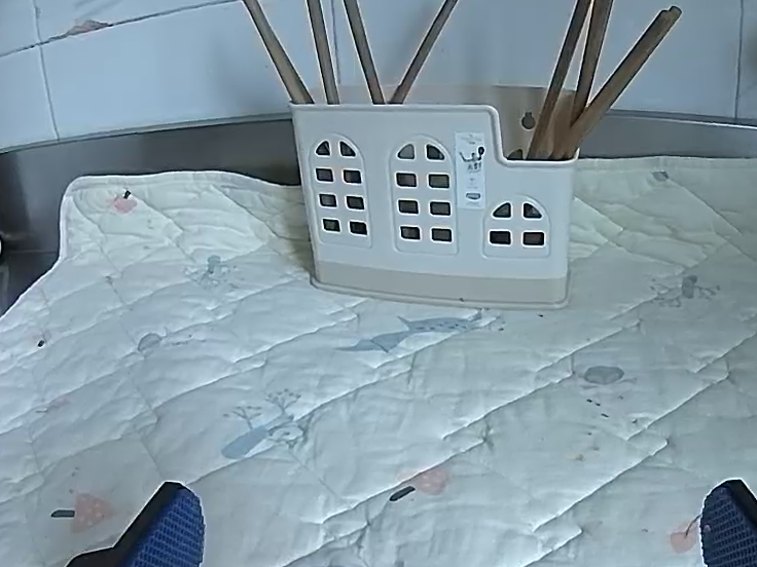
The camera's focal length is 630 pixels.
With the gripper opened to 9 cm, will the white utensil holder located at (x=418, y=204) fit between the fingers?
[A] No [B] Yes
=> [A]
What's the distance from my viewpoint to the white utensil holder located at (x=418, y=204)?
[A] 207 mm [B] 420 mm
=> [B]
